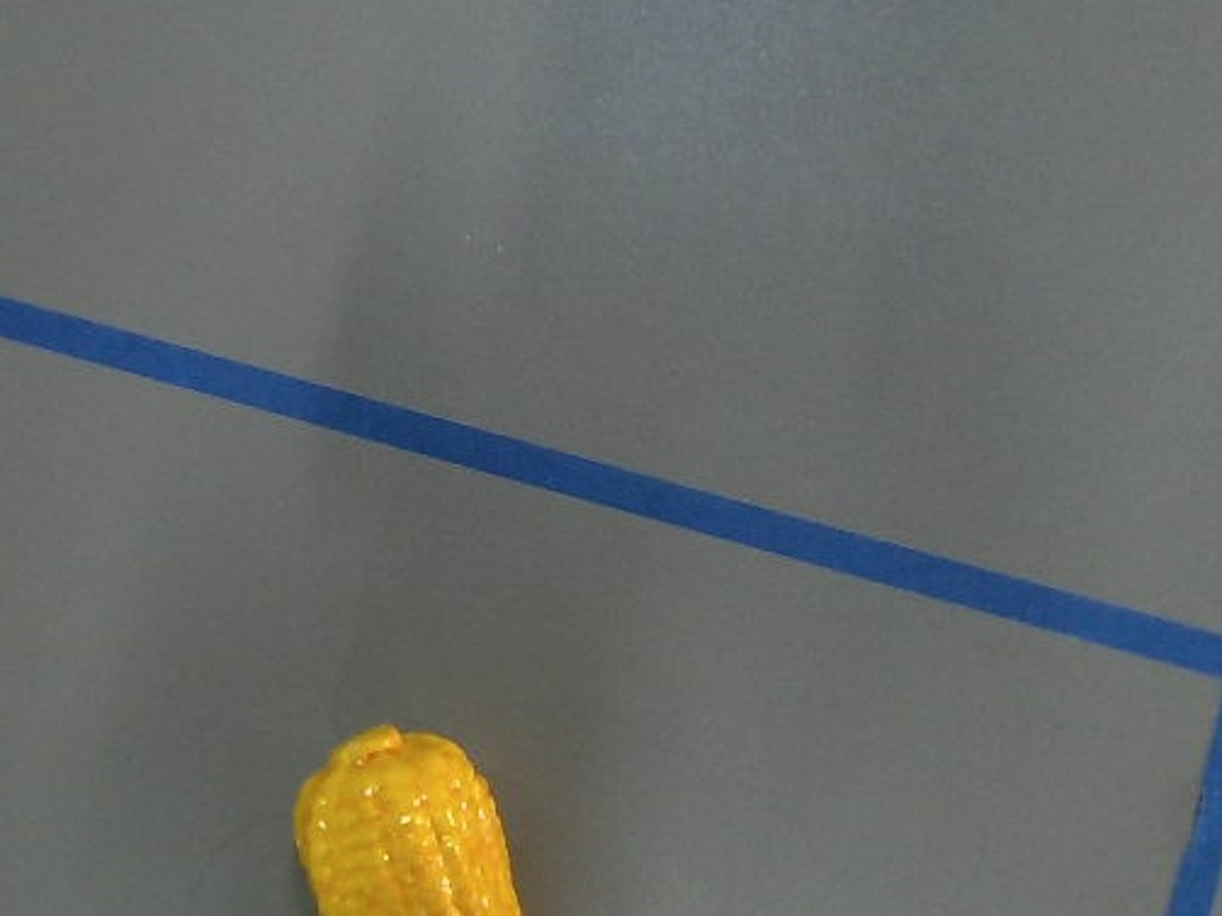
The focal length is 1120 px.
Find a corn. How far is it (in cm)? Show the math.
Pixel: (397, 832)
Endpoints: (315, 893), (507, 849)
Apparent size = √((507 - 315)² + (893 - 849)²) = 197 px
Actual size ≈ 4.4 cm
Distance from the camera = focal length · actual size / apparent size = 1120 · 4.4 / 197 = 25.0 cm
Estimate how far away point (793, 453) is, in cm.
27.4
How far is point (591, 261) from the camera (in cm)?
27.8
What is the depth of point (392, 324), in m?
0.279
